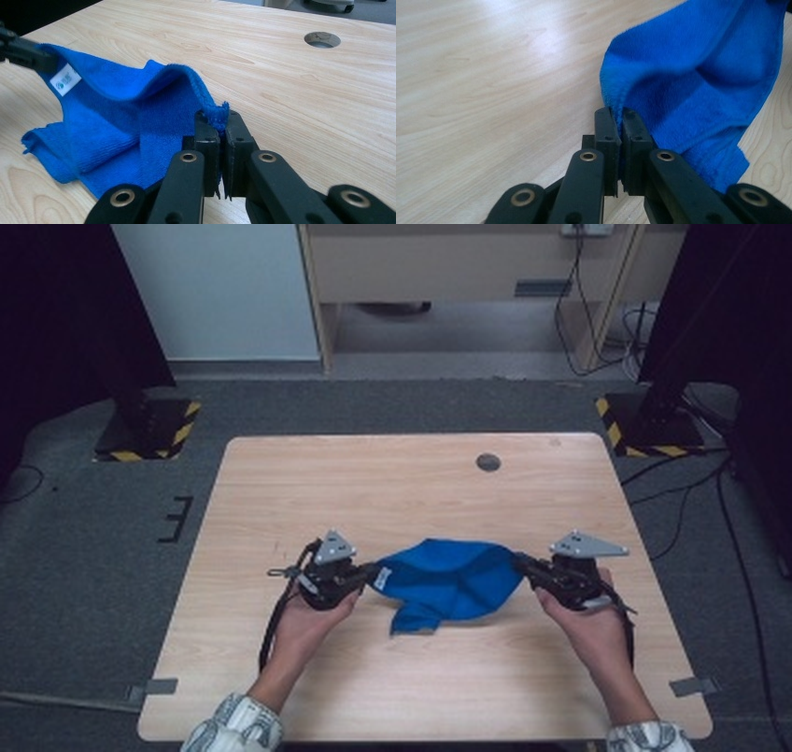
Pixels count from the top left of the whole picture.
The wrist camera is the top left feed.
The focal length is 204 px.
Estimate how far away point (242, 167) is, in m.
0.077
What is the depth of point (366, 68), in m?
0.254
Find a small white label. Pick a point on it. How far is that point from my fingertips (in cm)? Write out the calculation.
Where the fingertips would meet: pixel (213, 123), depth ~ 11.2 cm
Small white label: pixel (66, 79), depth ~ 22.2 cm
Ahead = object depth - fingertip depth = 22.2 - 11.2 = 11.0 cm
Right of the fingertips ~ -15.3 cm
Down from the fingertips ~ -4.2 cm
Straight-line distance = sqrt(ahead**2 + right**2 + down**2) = sqrt(11.0**2 + (-15.3)**2 + (-4.2)**2) = 19.3 cm
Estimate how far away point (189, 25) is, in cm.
39.0
